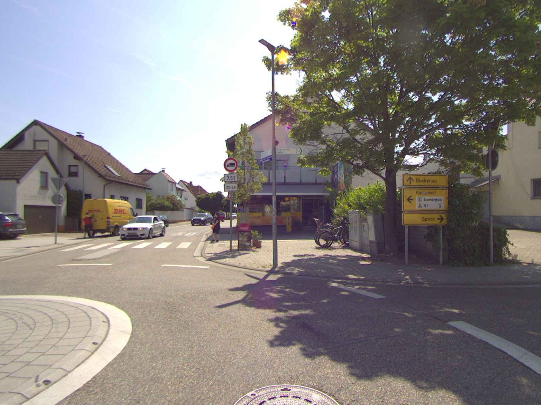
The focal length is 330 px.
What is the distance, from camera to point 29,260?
1084cm

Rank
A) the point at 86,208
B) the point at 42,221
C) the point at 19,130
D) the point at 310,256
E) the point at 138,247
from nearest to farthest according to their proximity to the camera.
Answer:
the point at 310,256
the point at 138,247
the point at 86,208
the point at 42,221
the point at 19,130

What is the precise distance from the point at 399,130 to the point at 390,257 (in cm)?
498

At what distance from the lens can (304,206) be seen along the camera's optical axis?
33805mm

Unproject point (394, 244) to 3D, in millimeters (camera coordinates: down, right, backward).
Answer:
(1450, 4409, -11653)

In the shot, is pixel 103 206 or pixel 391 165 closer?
pixel 391 165

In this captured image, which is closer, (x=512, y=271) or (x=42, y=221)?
(x=512, y=271)

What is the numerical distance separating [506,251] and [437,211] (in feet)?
14.9

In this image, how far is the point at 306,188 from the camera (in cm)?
2251

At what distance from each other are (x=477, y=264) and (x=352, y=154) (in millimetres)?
4620

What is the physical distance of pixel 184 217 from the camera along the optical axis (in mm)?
54953

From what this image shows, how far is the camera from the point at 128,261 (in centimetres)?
1058

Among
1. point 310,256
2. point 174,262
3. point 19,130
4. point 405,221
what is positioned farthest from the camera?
point 19,130

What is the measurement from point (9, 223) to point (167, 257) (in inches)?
651

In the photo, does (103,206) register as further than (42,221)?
No

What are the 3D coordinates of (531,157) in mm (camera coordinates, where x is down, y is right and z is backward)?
(-2813, 16915, -21052)

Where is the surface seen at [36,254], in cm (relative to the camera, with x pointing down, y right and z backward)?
(188, -870, -1268)

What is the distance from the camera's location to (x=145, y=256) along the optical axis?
11.7 metres

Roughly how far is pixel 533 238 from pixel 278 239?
1211 cm

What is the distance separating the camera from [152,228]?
21706 millimetres

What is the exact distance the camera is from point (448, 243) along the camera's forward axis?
382 inches

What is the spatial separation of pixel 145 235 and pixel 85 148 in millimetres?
21332

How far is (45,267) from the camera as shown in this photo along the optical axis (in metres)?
9.17
